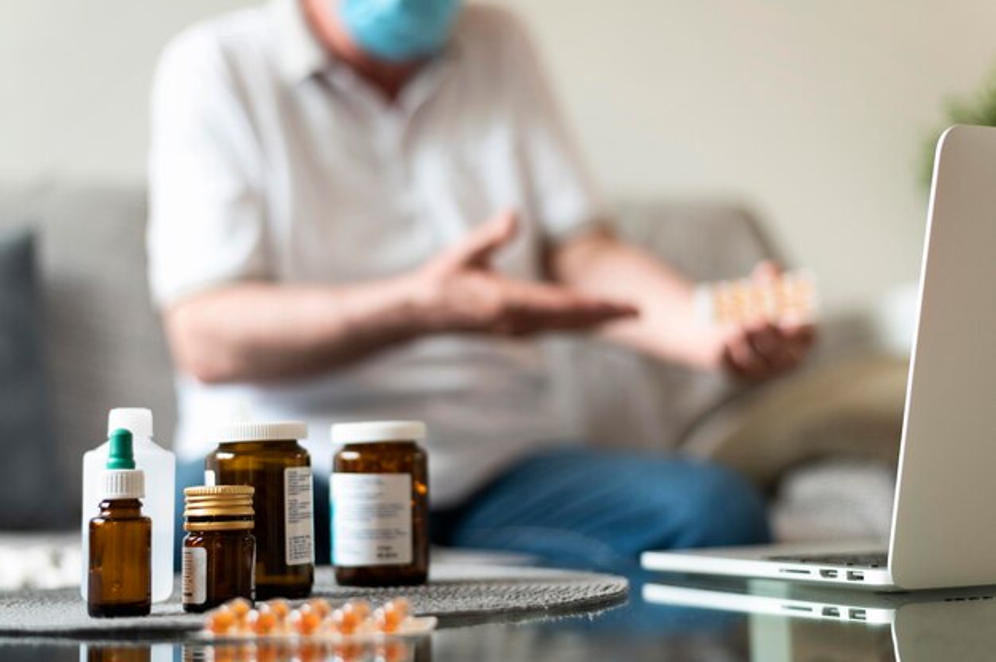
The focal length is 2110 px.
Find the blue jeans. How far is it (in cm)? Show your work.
Location: (589, 508)
Edges: (178, 479), (761, 508)
Span in pixels = sqrt((761 - 178)**2 + (508 - 479)**2) = 584 px
Physical span ~ 42.2 cm
Depth = focal length * physical span / span in pixels = 2110 * 42.2 / 584 = 152.5 cm
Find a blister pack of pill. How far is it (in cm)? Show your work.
Location: (314, 621)
Edges: (204, 621), (435, 621)
Span in pixels = 435 - 204 = 231 px
Physical span ~ 9.3 cm
Depth = focal length * physical span / span in pixels = 2110 * 9.3 / 231 = 84.9 cm
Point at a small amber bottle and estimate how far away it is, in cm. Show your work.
Location: (120, 538)
Edges: (118, 615), (123, 430)
Span in pixels = sqrt((123 - 118)**2 + (615 - 430)**2) = 185 px
Physical span ~ 8.0 cm
Depth = focal length * physical span / span in pixels = 2110 * 8.0 / 185 = 91.2 cm
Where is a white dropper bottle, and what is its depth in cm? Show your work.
Location: (153, 490)
Edges: (126, 408), (153, 600)
Span in pixels = sqrt((153 - 126)**2 + (600 - 408)**2) = 194 px
Physical span ~ 9.1 cm
Depth = focal length * physical span / span in pixels = 2110 * 9.1 / 194 = 99.0 cm
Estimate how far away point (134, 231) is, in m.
1.960
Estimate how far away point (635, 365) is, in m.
2.084
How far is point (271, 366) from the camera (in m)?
1.562
